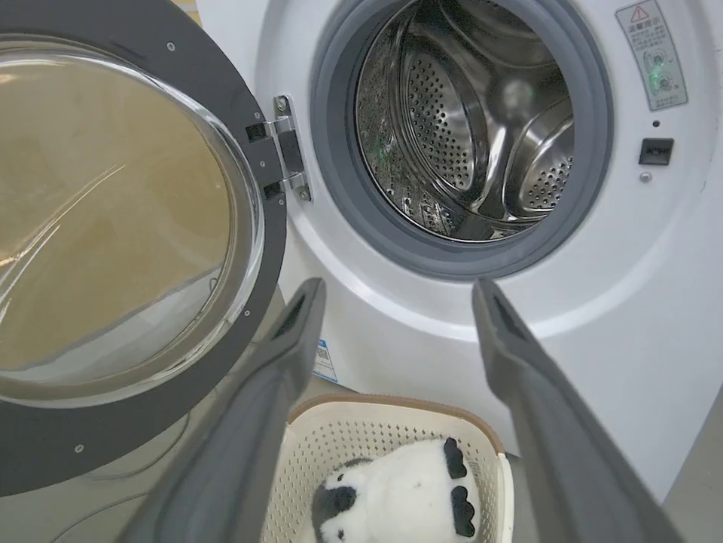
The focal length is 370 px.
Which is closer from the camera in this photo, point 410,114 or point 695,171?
point 695,171

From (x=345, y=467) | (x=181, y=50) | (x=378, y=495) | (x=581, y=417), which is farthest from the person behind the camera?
(x=345, y=467)

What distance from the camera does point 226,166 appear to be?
18.09 inches

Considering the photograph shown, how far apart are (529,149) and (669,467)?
533 mm

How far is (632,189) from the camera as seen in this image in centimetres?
30.3

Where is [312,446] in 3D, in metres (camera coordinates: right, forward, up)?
(-0.072, 0.551, -0.256)

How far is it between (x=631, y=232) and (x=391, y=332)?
0.336 metres

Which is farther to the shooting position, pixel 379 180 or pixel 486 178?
pixel 486 178

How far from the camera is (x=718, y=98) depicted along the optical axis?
233 millimetres

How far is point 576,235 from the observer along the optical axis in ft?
1.153

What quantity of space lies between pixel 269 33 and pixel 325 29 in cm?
7.6

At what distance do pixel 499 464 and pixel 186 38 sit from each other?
57.6 cm

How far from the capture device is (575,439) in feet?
0.201

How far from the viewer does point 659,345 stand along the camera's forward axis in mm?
335

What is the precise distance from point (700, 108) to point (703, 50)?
1.60 inches

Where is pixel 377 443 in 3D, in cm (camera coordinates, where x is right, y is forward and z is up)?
(2.5, 55.9, -25.9)

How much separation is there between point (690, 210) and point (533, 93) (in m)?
0.439

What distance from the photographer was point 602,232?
33.5 cm

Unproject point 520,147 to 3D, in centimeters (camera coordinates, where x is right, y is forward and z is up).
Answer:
(30.0, 67.4, 23.5)

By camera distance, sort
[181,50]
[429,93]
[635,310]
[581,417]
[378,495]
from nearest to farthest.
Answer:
1. [581,417]
2. [635,310]
3. [181,50]
4. [378,495]
5. [429,93]

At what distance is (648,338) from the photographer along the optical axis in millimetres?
339

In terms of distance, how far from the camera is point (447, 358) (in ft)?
1.678

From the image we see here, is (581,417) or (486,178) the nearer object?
(581,417)
